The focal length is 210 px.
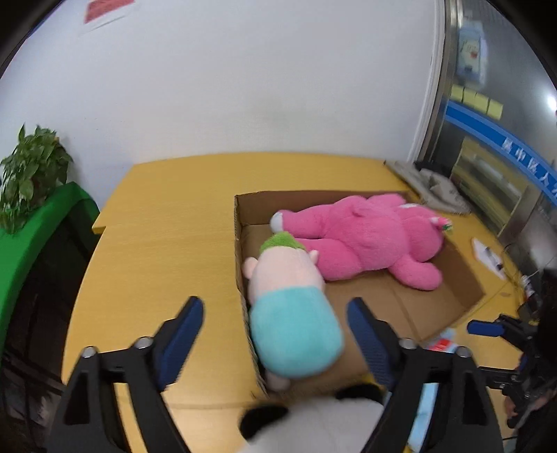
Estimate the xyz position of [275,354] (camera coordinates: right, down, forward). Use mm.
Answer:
(0, 112, 185)

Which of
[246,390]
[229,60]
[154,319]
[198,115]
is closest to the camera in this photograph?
[246,390]

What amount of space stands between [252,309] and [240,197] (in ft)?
0.754

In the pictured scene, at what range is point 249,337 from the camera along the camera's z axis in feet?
0.707

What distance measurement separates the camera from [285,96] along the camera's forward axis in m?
0.655

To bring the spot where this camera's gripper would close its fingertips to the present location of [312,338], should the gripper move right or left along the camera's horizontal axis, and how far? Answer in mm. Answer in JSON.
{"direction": "right", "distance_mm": 35}

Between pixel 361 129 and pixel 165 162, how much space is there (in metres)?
0.828

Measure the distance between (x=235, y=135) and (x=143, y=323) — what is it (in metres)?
0.695

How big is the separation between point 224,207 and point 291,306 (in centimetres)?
36.7

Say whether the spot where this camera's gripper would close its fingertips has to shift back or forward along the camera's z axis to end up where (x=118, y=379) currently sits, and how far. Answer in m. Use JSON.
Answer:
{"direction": "back", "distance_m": 0.078}

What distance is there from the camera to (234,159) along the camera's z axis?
0.726 metres

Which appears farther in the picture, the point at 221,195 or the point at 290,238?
the point at 221,195

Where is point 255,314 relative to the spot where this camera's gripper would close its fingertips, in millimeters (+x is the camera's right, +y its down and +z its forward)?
(-23, 49, 95)

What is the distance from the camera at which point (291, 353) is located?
181 millimetres

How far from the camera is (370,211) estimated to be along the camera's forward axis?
347 mm

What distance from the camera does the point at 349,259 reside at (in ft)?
1.091

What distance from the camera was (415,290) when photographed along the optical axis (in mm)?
360

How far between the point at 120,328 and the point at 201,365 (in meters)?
0.155

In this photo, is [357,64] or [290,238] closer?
[290,238]

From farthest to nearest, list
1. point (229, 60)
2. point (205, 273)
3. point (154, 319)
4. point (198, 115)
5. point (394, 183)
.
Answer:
point (394, 183) > point (198, 115) > point (229, 60) > point (205, 273) > point (154, 319)

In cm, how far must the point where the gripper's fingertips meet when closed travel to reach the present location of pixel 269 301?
10.0

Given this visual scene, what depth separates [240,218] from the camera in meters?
0.413

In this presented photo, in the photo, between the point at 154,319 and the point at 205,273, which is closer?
the point at 154,319

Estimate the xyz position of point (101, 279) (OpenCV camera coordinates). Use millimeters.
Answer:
(-353, 84, 319)

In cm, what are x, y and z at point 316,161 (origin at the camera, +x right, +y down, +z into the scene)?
(15.8, -29.6, 78.0)

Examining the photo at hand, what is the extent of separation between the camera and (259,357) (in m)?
0.203

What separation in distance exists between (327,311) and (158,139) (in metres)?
0.802
